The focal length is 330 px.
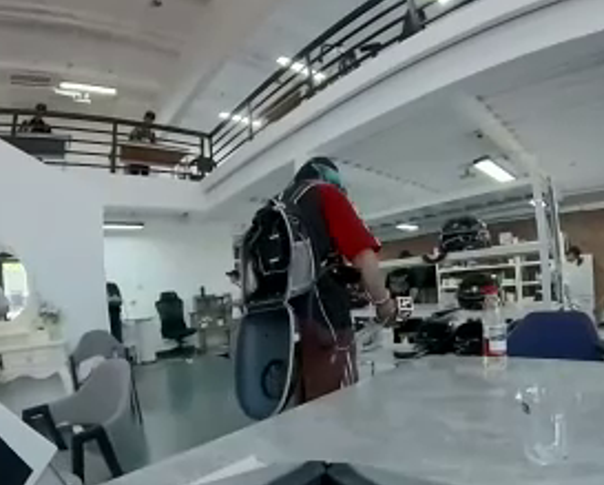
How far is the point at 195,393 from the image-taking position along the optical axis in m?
3.392

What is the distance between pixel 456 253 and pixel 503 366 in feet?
5.065

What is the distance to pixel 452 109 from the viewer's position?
296.4cm

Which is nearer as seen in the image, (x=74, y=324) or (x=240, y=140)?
(x=74, y=324)

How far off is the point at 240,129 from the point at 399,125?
260.4cm

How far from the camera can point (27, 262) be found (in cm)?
245.2

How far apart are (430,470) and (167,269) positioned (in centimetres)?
568.2

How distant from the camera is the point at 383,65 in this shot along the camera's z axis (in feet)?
8.297

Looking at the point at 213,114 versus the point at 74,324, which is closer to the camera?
the point at 74,324

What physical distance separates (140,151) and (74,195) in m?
2.307

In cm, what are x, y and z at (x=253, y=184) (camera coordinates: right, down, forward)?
(-63.2, -75.2, 437.3)

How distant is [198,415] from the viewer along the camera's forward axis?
266.7 centimetres

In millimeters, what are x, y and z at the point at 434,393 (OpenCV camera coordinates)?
(305, 342, 676)

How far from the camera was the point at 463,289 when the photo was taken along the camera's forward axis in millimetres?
2235

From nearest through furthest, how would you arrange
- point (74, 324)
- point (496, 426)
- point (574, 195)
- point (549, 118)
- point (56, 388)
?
1. point (496, 426)
2. point (56, 388)
3. point (74, 324)
4. point (549, 118)
5. point (574, 195)

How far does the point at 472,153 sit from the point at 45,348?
4.901 meters

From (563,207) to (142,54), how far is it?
8.052 metres

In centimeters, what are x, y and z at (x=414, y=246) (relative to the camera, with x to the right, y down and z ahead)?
(157.6, 3.6, 452.7)

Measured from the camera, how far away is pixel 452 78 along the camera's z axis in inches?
85.63

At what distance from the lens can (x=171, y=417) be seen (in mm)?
2653

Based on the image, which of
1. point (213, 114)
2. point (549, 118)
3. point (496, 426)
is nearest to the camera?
point (496, 426)

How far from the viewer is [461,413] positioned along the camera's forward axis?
21.19 inches

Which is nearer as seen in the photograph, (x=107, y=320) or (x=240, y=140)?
(x=107, y=320)
